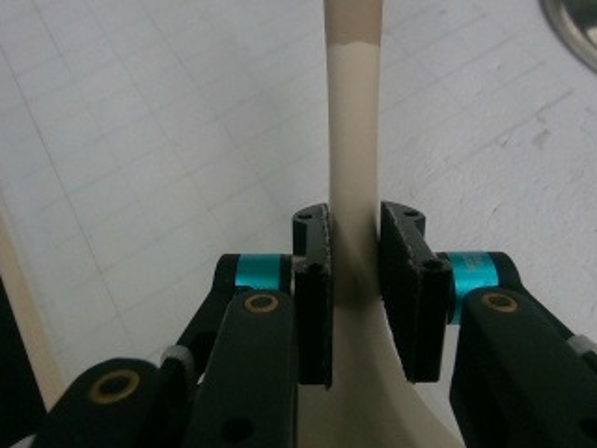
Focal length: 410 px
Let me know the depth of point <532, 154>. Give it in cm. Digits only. 16.8
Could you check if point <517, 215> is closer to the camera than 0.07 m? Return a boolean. false
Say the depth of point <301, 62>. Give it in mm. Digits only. 194
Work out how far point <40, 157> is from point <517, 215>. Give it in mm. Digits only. 204
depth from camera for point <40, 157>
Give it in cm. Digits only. 18.2
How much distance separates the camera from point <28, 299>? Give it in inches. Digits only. 6.2
